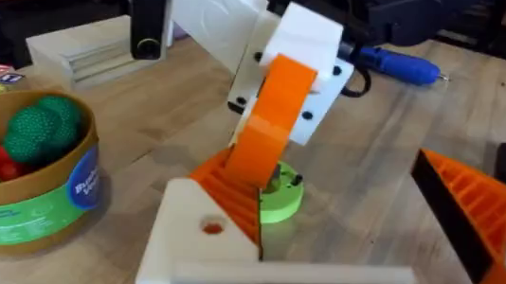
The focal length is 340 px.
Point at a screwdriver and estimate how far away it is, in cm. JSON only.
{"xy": [408, 68], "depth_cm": 63.3}
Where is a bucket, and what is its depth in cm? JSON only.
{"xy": [19, 214], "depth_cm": 26.7}
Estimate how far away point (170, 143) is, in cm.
45.1
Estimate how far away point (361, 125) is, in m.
0.522
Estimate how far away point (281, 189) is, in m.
0.371
